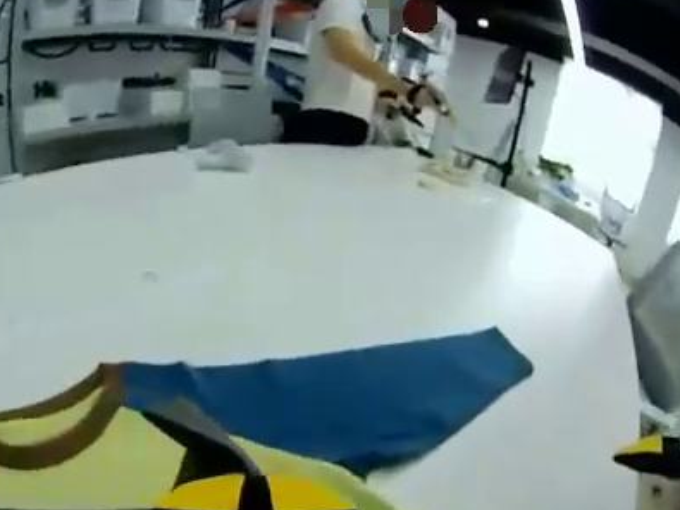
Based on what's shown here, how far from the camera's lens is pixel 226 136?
6.220ft

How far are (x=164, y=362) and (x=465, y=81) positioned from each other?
18.133 ft

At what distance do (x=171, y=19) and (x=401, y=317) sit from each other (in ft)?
6.737

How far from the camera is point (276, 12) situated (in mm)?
2592

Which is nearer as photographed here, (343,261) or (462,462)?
(462,462)

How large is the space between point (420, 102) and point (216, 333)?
1.108m

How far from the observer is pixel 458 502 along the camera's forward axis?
22.1cm

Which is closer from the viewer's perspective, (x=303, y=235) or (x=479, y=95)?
(x=303, y=235)

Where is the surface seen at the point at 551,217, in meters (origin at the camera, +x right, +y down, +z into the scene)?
(0.943, -0.193, 1.423)

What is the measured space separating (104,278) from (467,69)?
18.463 ft

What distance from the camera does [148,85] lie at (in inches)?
85.45

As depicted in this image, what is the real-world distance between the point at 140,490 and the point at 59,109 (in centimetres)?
195.1

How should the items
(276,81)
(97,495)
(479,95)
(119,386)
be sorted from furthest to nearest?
(479,95) > (276,81) > (119,386) > (97,495)

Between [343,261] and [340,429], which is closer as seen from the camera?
[340,429]

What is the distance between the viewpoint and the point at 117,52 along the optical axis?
6.162 feet

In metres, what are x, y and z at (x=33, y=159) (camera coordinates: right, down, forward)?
(-1.795, -0.681, 1.607)

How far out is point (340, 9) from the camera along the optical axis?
119.6 centimetres

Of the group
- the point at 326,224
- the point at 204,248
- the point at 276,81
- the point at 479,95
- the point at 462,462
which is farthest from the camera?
the point at 479,95

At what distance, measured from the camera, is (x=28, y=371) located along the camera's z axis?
21.1 centimetres

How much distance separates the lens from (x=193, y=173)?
759 mm

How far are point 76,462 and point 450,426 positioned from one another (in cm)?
29.6

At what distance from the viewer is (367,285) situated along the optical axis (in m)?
0.473

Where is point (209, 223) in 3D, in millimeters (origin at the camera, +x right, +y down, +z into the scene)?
(-198, -52, 537)
